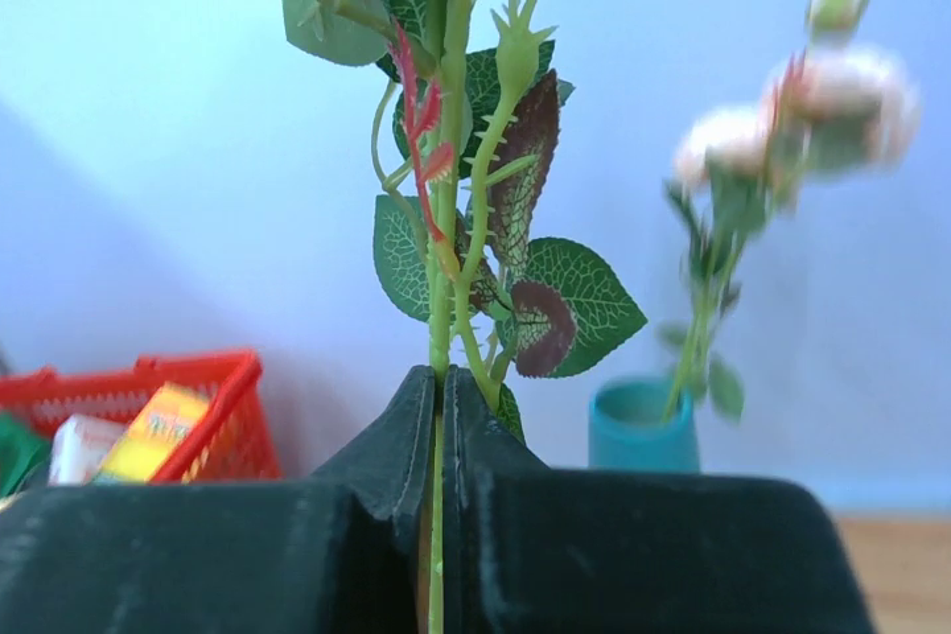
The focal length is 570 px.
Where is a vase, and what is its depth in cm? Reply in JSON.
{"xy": [637, 441], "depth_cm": 38.5}
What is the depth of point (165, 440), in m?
0.491
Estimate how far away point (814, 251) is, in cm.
45.6
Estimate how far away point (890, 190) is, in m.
0.423
